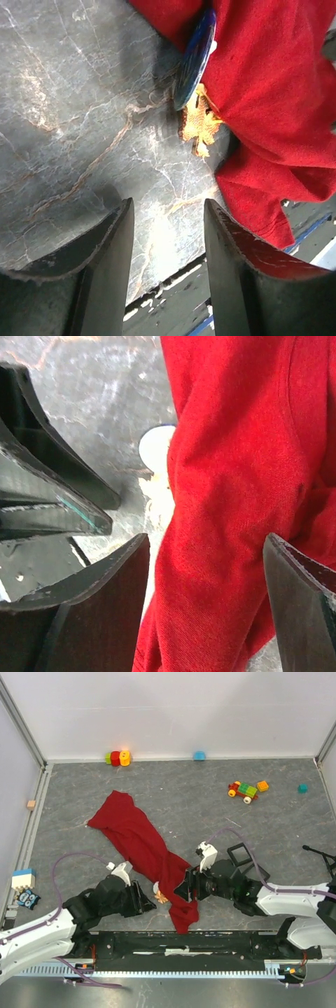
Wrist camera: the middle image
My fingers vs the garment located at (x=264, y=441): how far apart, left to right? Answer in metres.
Right: 0.030 metres

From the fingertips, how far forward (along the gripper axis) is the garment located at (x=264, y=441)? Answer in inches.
1.6 inches

